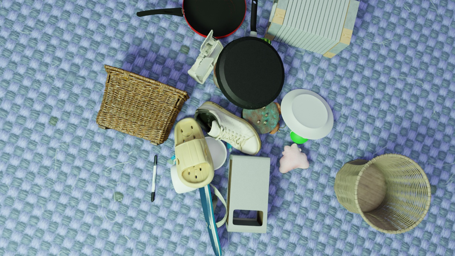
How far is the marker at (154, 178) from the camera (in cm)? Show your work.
Edge pixels: (156, 154), (152, 202)
Physical span parallel to the image plane ≈ 15.4 cm
Apparent span = √((156 - 152)² + (202 - 154)²) = 48 px
Focal length ≈ 330 px
Distance = focal length · physical span / apparent span = 330 · 15.4 / 48 = 105.9 cm
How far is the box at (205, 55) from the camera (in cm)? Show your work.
Edge pixels: (217, 39), (195, 80)
Physical span parallel to the image plane ≈ 14.6 cm
Apparent span = √((217 - 195)² + (80 - 39)²) = 47 px
Distance = focal length · physical span / apparent span = 330 · 14.6 / 47 = 102.5 cm
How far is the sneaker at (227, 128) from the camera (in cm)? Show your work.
Edge pixels: (196, 110), (260, 147)
Physical span parallel to the image plane ≈ 23.4 cm
Apparent span = √((260 - 196)² + (147 - 110)²) = 74 px
Distance = focal length · physical span / apparent span = 330 · 23.4 / 74 = 104.4 cm
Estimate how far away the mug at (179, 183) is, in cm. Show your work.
Edge pixels: (171, 166), (193, 190)
Physical span parallel to the image plane ≈ 10.3 cm
Apparent span = √((193 - 171)² + (190 - 166)²) = 33 px
Distance = focal length · physical span / apparent span = 330 · 10.3 / 33 = 103.0 cm
